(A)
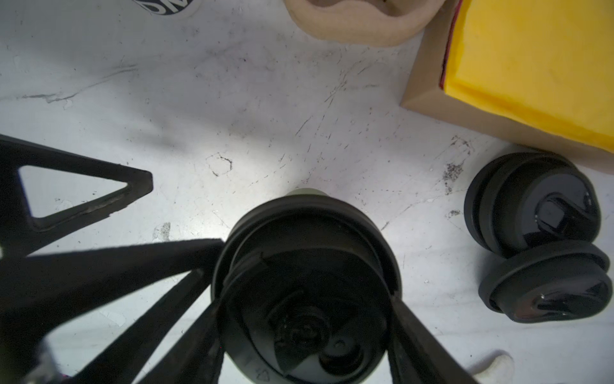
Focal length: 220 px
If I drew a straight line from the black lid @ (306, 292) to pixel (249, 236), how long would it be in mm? 32
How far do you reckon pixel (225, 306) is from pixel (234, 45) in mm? 192
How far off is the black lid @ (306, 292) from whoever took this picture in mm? 79
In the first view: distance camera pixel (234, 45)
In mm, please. 188
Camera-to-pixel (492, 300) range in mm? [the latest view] 194
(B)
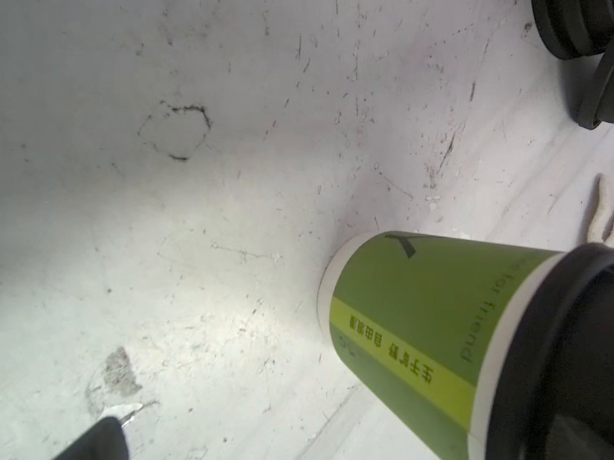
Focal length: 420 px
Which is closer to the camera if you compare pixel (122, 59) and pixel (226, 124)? pixel (122, 59)
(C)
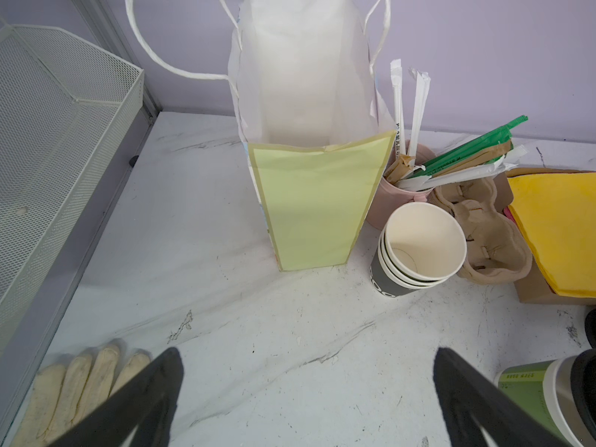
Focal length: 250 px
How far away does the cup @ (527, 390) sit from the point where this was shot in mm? 271
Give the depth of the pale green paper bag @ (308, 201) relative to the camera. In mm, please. 238
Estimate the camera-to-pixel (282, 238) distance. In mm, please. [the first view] 81
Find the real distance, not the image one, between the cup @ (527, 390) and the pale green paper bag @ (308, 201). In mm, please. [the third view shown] 317
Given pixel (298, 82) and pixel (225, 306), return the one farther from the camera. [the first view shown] pixel (298, 82)
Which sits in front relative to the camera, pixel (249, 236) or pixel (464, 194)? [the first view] pixel (249, 236)
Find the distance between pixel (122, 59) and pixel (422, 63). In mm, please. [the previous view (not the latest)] 141
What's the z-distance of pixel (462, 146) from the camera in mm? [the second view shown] 236
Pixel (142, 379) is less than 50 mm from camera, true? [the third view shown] no
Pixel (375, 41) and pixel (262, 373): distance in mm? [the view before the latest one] 151
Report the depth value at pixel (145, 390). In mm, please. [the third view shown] 78
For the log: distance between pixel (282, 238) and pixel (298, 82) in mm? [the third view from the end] 151
